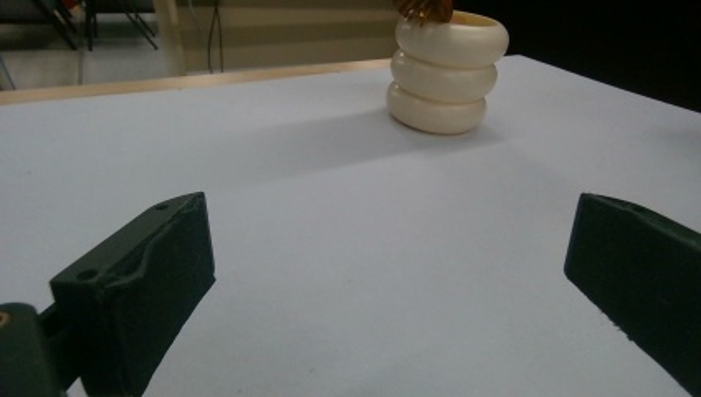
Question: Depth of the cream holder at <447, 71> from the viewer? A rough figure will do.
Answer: Approximately 317 mm.

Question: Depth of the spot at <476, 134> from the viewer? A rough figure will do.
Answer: Approximately 368 mm.

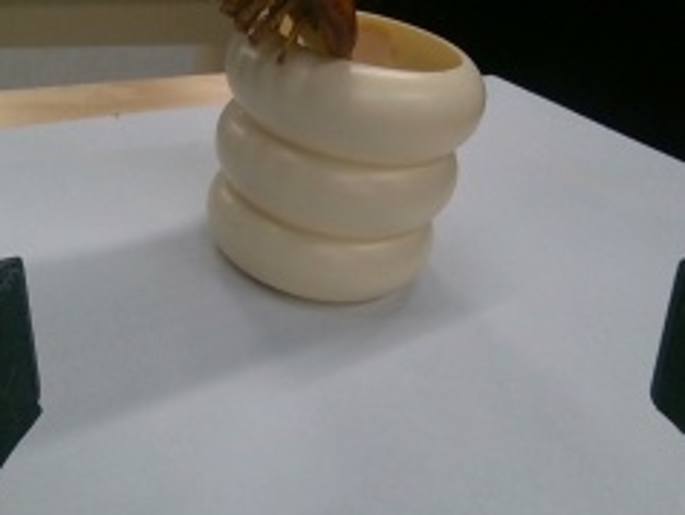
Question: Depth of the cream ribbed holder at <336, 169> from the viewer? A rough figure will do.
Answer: Approximately 230 mm.

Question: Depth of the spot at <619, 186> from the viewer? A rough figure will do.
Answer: Approximately 450 mm.

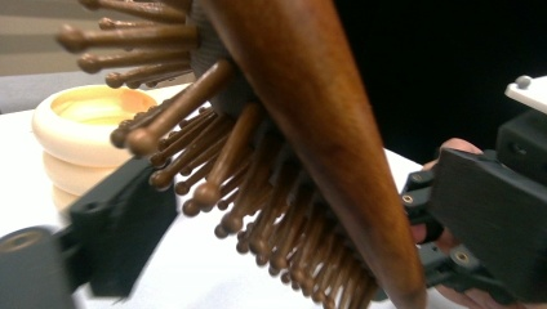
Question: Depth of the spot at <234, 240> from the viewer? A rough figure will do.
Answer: Approximately 263 mm.

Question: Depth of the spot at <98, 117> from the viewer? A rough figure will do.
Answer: Approximately 253 mm.

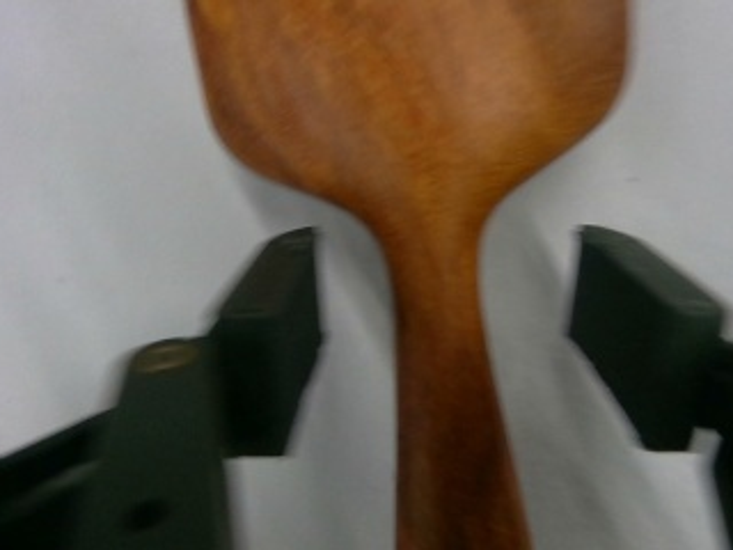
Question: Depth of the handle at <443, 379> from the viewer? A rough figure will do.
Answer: Approximately 92 mm.

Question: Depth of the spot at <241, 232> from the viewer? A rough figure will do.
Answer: Approximately 128 mm.

